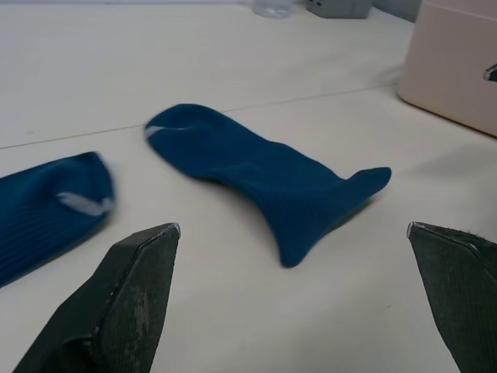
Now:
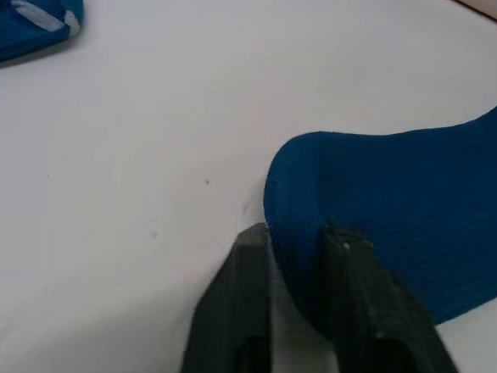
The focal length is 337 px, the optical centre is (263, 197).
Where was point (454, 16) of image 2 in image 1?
[425, 122]
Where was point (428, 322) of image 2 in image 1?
on the gripper
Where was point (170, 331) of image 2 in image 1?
out of view
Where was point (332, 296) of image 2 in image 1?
on the gripper
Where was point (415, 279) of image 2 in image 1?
out of view
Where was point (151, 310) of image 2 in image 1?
out of view
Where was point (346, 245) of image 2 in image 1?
on the gripper
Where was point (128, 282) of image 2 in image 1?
out of view
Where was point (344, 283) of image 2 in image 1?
on the gripper
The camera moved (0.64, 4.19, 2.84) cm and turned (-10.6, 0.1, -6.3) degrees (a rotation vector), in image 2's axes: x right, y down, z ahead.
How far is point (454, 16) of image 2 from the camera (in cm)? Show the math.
Match in image 1: (425, 122)
Lens distortion: small
Without the rotation = (425, 122) rotated by (10.6, -0.1, 6.3) degrees = (445, 73)
Disparity in y = 73 - 16 = 57 px
Pixels from centre = 73 - 197 = -124 px
Depth = (focal length · move down - pixels from centre · move ahead) / disparity = (337 · 4.19 - (-124) · 2.84) / 57 = (1412.03 - (-352.16)) / 57 = 1764.19 / 57 = 31.0 cm
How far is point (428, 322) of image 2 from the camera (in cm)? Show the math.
Match in image 1: it moves with the camera, so can't triangulate
Depth ≈ 6.2 cm
